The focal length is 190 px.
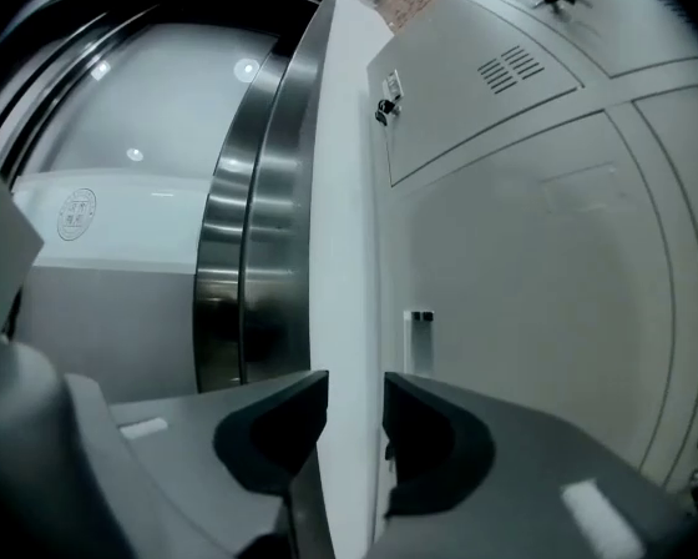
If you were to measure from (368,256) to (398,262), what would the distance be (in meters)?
0.052

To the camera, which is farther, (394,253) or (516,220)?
(394,253)

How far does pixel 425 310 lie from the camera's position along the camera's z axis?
220 millimetres

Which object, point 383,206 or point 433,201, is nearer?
point 433,201

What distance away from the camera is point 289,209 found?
248 millimetres

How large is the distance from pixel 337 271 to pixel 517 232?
21.5cm

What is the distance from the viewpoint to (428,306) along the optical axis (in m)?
0.217

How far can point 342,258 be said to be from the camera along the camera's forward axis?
0.267m

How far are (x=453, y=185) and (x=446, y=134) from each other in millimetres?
71

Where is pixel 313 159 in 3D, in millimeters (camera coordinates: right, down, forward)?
(-55, -183, 256)

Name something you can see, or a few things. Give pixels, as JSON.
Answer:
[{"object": "handle", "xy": [419, 338]}, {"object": "door", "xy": [545, 276]}]

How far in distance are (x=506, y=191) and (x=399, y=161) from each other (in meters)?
0.164

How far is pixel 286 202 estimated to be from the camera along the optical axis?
248 millimetres

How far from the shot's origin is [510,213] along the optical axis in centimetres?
13.3

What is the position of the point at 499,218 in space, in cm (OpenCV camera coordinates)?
(14.1, -5.7, 14.2)

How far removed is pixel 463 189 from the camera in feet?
0.561

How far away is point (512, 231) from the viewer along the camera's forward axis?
13.3 cm

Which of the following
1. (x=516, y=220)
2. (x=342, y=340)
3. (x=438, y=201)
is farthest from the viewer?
(x=342, y=340)
